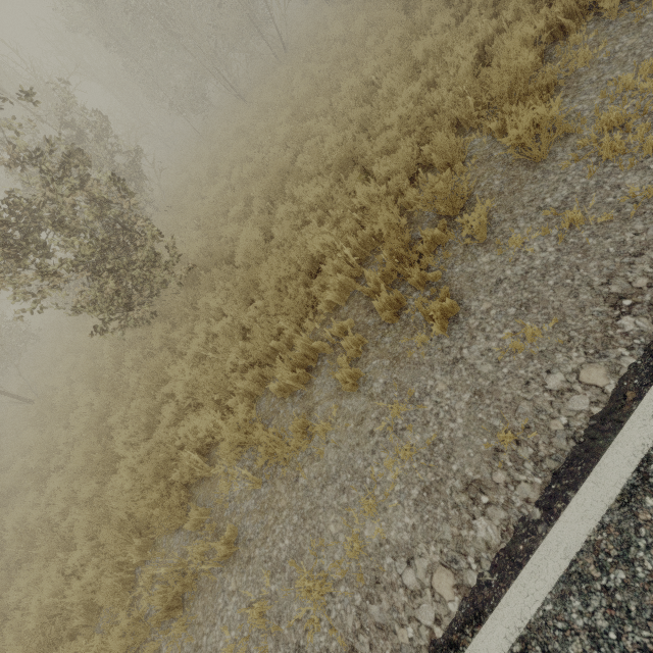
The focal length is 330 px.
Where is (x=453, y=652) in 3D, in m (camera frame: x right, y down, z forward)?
(0.86, 2.20, 2.20)

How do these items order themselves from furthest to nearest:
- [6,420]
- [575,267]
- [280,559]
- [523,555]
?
[6,420] > [280,559] > [575,267] > [523,555]

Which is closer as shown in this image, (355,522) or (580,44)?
(355,522)

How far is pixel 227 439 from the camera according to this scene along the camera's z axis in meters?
3.85

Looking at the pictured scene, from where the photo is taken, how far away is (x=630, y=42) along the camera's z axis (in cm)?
409

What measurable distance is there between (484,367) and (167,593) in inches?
170

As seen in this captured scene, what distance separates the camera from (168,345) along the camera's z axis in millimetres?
7855

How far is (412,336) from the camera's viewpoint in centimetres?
384

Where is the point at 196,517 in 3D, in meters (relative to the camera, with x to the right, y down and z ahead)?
(-1.68, 2.47, 4.21)

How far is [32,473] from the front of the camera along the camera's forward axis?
884 cm

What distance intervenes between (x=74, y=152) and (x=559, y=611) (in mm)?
9934

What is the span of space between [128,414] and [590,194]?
8.58 metres

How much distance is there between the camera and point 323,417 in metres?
4.03

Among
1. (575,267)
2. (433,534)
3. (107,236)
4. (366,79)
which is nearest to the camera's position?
(433,534)

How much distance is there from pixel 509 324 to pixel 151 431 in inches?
264

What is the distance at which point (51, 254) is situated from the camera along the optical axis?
6.25 m

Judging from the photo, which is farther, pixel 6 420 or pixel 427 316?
pixel 6 420

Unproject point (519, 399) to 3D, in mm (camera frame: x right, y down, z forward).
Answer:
(1676, 632, 2830)

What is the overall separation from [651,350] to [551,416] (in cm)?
83

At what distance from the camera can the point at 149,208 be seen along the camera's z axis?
722 inches

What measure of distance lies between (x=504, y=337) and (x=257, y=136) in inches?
480

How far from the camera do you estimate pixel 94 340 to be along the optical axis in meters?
11.1

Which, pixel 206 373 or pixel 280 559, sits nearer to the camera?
pixel 280 559
